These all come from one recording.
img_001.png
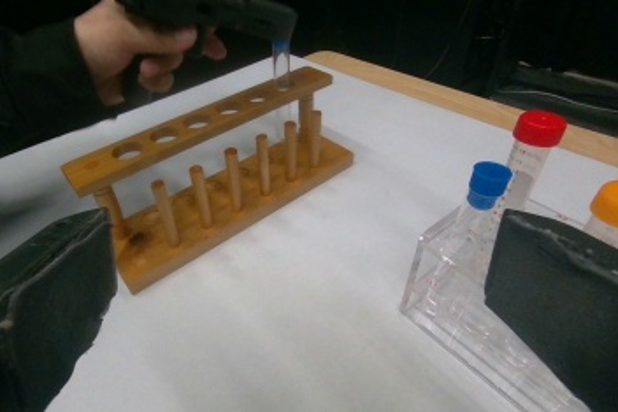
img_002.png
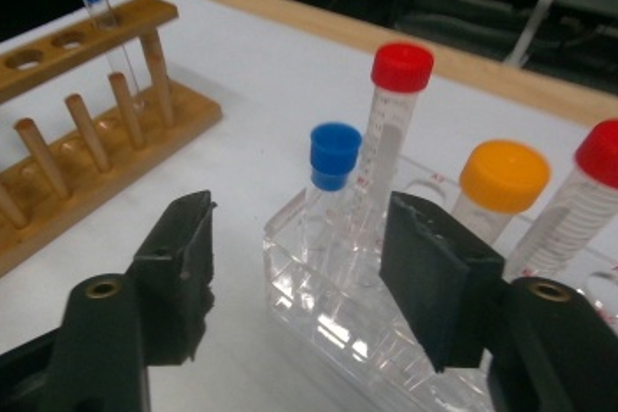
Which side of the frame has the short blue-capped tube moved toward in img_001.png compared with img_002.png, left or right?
right
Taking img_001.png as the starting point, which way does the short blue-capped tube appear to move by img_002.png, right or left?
left
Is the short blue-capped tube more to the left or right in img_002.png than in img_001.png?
left
